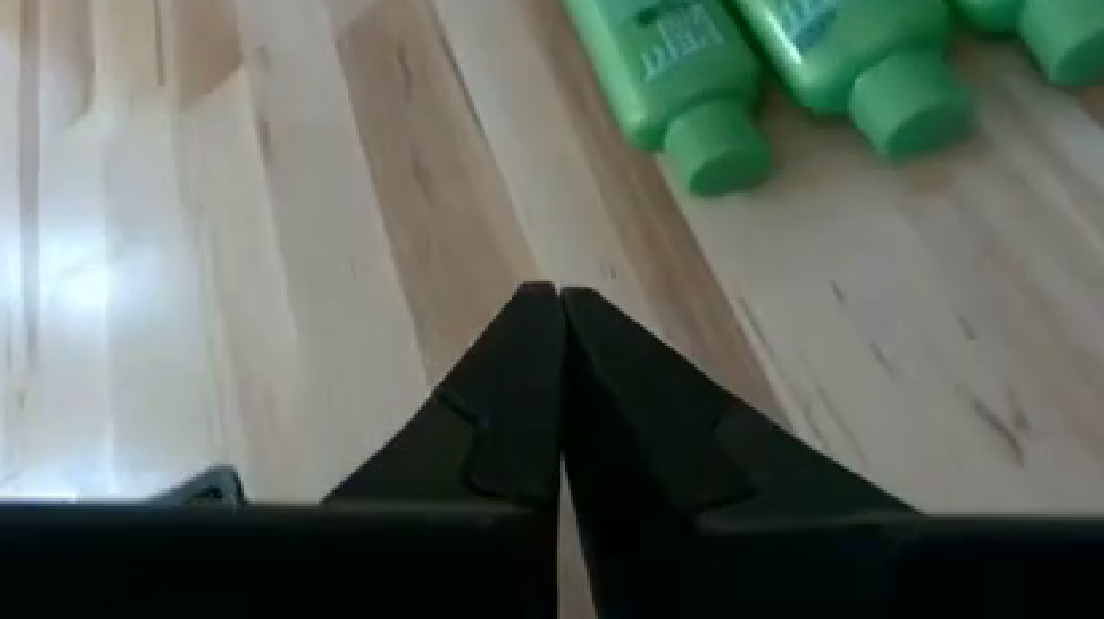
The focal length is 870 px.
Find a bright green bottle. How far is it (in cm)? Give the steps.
Pixel: (668, 49)
Edges: (601, 85), (722, 10)
Span in pixels = sqrt((722 - 601)^2 + (85 - 10)^2) = 142 px
True span ≈ 3.6 cm
Distance = focal length * true span / span in pixels = 870 * 3.6 / 142 = 22.1 cm
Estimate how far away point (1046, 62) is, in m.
0.18
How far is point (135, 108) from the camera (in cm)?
39.4
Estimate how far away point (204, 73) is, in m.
0.37
